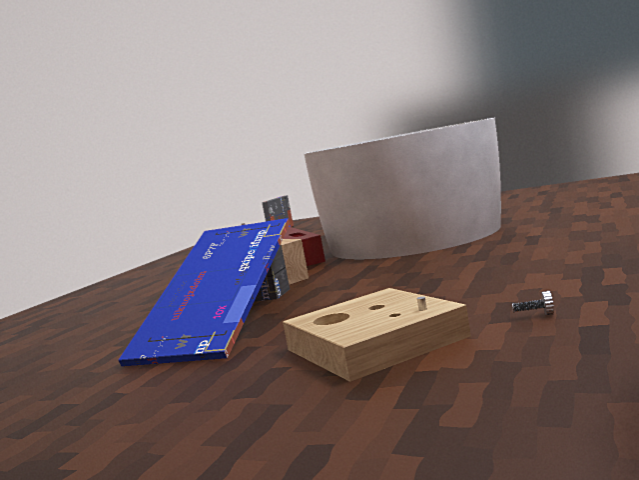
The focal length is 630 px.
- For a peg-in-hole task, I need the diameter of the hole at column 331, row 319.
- 2.4cm
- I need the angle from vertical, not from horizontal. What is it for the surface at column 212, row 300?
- 68 deg
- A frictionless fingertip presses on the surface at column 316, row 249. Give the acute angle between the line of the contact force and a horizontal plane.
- 0 deg
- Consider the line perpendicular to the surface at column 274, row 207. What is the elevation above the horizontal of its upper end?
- 1 deg
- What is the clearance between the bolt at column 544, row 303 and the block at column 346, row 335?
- 3.5cm
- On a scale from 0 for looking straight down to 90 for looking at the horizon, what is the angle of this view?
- 82 deg
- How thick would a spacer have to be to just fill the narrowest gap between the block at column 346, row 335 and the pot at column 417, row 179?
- 20.7cm
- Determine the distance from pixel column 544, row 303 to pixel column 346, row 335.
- 12.8cm
